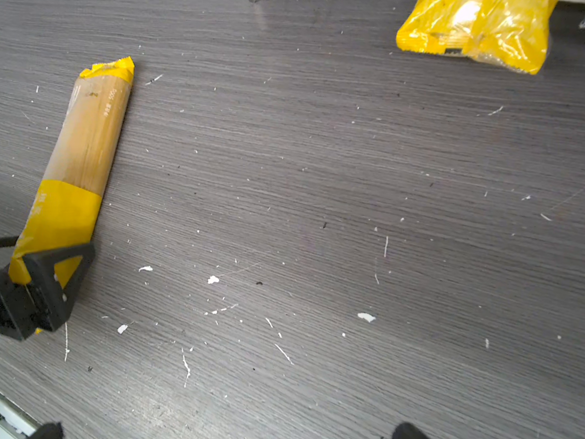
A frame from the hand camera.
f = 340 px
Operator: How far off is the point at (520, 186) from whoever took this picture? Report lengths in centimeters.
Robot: 29.9 cm.
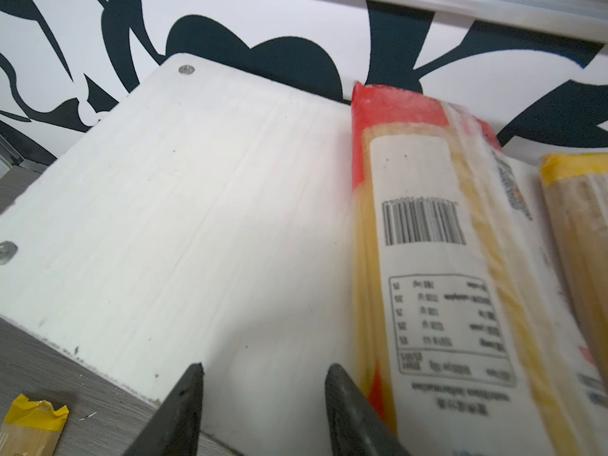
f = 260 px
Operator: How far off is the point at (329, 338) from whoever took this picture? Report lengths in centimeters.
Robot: 11.2 cm.
